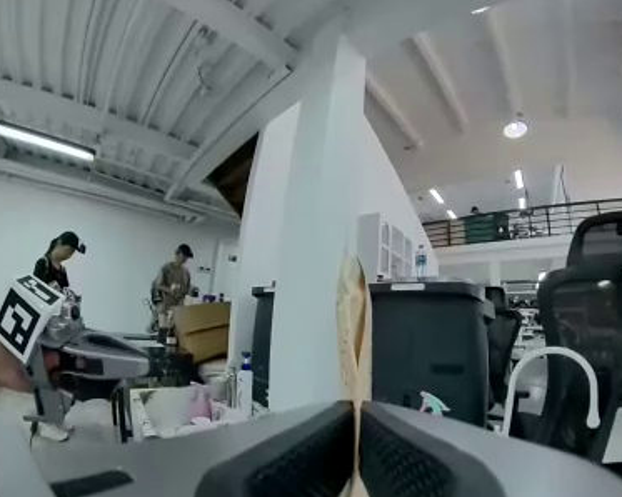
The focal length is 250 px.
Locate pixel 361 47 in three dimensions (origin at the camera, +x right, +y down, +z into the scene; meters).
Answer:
(0.244, -1.176, 1.264)

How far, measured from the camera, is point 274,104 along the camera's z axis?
1.84 meters

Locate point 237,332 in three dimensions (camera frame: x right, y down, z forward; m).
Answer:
(-0.507, 0.557, 1.640)

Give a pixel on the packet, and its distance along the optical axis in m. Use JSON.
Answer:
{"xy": [354, 327], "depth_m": 0.113}

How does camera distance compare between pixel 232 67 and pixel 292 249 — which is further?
pixel 232 67

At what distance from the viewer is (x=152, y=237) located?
400.0 cm

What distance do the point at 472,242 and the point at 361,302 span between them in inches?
252.80

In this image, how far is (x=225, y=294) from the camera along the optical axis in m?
4.33

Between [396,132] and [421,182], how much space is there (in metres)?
1.36

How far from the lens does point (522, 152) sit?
4276mm

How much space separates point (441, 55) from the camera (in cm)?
356.2

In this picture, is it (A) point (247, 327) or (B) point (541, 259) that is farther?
(B) point (541, 259)

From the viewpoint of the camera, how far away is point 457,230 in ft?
18.42

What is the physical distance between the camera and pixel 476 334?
0.75 m

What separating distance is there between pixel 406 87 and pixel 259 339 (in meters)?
5.07

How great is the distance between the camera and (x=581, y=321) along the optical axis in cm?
40.5

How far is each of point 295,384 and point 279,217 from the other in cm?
140.4
